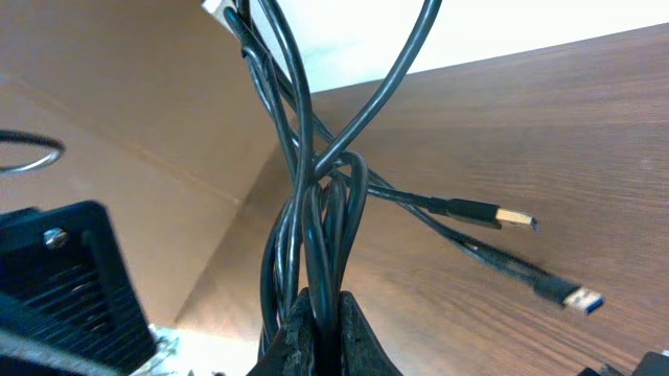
depth excess of point (387, 69) over point (536, 80) (cm)	28.5
estimated depth of point (470, 23) (cm)	54.9
depth of point (558, 224) (cm)	37.8
distance camera to point (646, 161) (cm)	34.8
depth of point (314, 25) (cm)	76.5
point (282, 334) depth value (cm)	6.8
